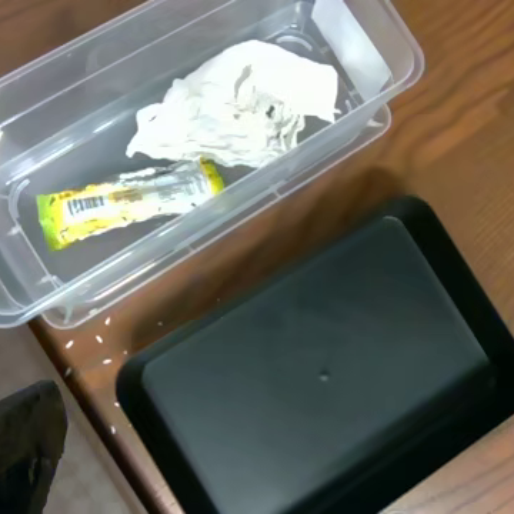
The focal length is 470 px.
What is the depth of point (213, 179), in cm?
36.4
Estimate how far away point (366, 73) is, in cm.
37.1
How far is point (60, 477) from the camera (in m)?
0.344
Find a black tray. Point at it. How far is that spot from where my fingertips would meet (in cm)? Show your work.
Where the fingertips would meet: pixel (286, 425), depth ≈ 9.5 cm
Black tray: pixel (301, 401), depth ≈ 36.9 cm
Forward = object depth − fingertip depth = 36.9 − 9.5 = 27.4 cm
Right of the fingertips ≈ 1.2 cm
Down from the fingertips ≈ 8.2 cm
Total distance = √(forward² + right² + down²) = √(27.4² + 1.2² + 8.2²) = 28.6 cm
